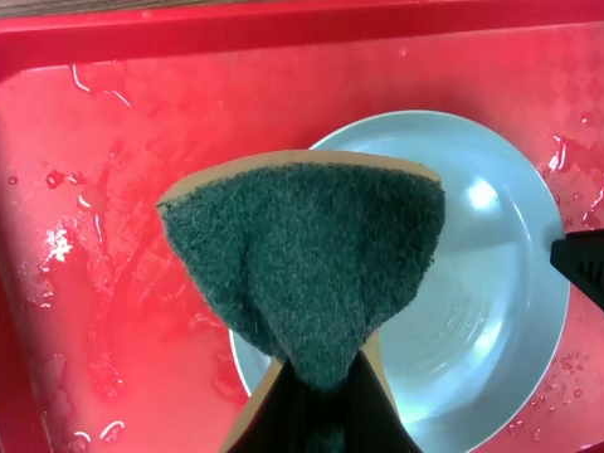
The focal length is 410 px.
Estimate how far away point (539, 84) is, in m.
0.232
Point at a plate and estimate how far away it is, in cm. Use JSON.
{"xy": [469, 341], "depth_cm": 23.5}
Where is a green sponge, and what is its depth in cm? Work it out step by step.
Position in the image: (301, 237)
Opposite edges: (225, 322), (367, 156)
Apparent span = √((367 − 225)² + (322 − 156)²) = 218 px
Real span ≈ 4.1 cm
Distance = focal length × real span ÷ apparent span = 410 × 4.1 ÷ 218 = 7.7 cm
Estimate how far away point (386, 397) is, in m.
0.072
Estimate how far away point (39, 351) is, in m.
0.182
